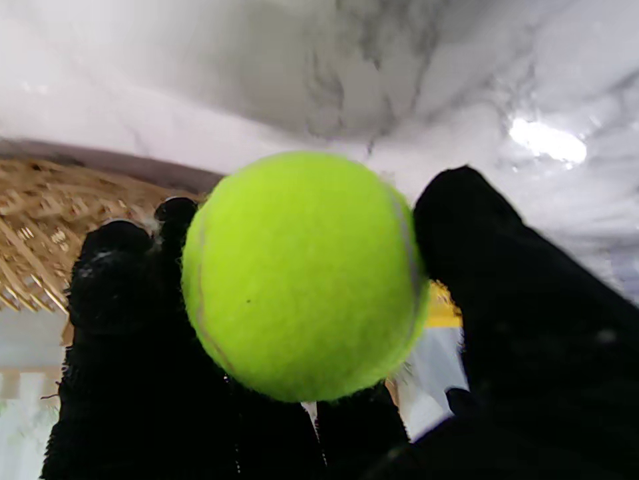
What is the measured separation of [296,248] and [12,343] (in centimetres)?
67.7

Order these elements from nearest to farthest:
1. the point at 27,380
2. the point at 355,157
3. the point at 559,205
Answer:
the point at 355,157
the point at 559,205
the point at 27,380

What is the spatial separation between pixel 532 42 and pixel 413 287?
8.7 cm

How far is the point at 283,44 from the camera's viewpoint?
0.111 m

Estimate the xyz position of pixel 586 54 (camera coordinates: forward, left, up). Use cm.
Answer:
(12.3, -8.2, 5.7)

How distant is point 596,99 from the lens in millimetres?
146

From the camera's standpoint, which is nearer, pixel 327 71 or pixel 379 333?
pixel 379 333

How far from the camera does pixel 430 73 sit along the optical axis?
0.128m

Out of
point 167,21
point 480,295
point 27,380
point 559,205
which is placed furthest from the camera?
point 27,380

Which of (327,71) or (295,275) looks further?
(327,71)

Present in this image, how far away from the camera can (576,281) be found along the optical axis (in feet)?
0.217

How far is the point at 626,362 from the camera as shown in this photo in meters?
0.057

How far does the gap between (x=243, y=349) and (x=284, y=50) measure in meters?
0.090

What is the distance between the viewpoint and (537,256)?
0.231 ft

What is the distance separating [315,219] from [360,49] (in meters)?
0.067

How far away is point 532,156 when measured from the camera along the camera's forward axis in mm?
190

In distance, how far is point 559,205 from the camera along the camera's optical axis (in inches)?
10.20

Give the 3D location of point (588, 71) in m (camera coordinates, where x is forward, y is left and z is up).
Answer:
(0.131, -0.088, 0.055)

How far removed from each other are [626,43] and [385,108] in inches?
2.81

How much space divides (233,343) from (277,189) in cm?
3.5

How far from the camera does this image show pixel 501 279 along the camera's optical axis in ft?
0.229

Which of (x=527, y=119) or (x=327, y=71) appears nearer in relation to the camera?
(x=327, y=71)

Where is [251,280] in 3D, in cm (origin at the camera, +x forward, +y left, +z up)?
(7.6, 1.5, -0.9)
